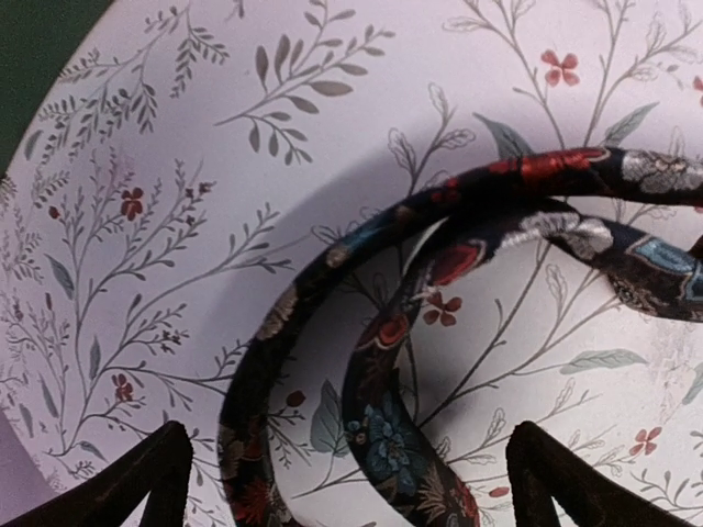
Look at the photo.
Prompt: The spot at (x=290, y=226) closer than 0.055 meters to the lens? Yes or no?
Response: No.

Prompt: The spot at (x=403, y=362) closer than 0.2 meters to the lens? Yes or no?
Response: Yes.

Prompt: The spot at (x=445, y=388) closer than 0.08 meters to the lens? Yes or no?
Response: No.

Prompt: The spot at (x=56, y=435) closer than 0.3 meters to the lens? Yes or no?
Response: Yes.

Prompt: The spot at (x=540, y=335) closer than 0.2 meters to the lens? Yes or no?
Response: Yes.

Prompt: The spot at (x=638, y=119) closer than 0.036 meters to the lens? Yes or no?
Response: No.

